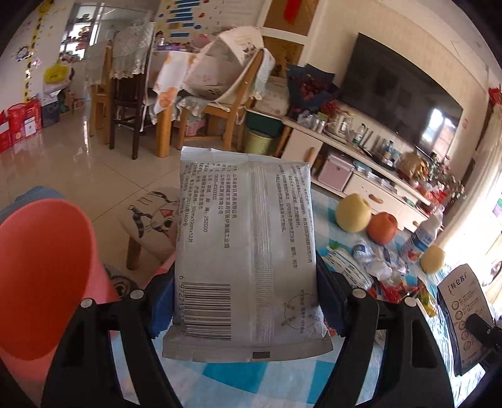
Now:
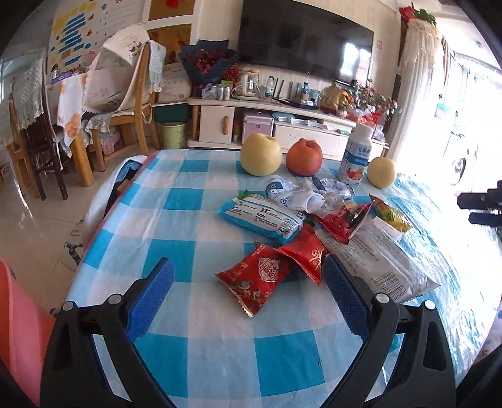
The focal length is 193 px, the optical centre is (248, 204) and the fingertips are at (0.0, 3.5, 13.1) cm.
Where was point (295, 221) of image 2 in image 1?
[368, 283]
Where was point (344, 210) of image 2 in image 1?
[401, 286]
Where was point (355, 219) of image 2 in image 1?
[406, 296]
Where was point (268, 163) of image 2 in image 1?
[357, 224]
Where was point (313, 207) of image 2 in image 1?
[382, 277]
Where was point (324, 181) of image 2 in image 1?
[391, 254]
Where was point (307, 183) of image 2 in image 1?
[379, 252]
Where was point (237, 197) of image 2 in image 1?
[329, 245]
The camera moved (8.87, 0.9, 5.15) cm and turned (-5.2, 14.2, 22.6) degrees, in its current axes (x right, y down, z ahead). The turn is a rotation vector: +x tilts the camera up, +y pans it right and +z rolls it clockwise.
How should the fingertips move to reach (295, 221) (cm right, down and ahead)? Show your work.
Match in image 1: (368, 283)
Lens distortion: too large to triangulate
Estimated depth: about 22.7 cm
Right of the camera: about 5.7 cm
Down from the camera: about 1.9 cm
From the fingertips = (right, down, depth) - fingertips = (5.7, 1.9, 22.7) - (0.0, 3.5, 13.1) = (5.7, -1.6, 9.6) cm
Is that point where the fingertips would close? no
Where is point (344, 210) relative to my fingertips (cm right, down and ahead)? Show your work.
Match in image 1: (401, 286)
Lens distortion: too large to triangulate
Estimated depth: about 22.7 cm
Right of the camera: about 12.4 cm
Down from the camera: about 0.7 cm
From the fingertips = (right, down, depth) - fingertips = (12.4, 0.7, 22.7) - (0.0, 3.5, 13.1) = (12.4, -2.8, 9.6) cm
Is that point where the fingertips would close? no
